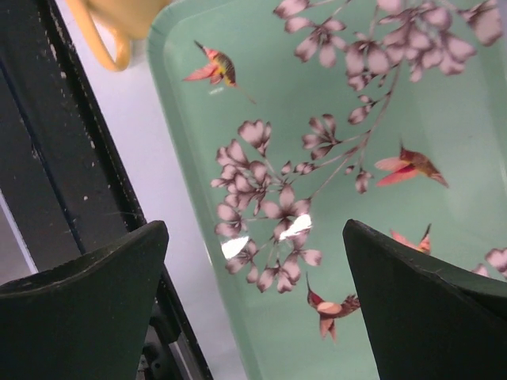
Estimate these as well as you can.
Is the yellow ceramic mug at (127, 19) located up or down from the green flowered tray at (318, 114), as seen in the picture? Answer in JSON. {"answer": "up"}
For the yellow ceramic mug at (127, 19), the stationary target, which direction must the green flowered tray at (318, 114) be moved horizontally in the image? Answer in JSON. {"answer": "left"}
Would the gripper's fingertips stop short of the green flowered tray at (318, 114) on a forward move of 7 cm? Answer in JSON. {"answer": true}
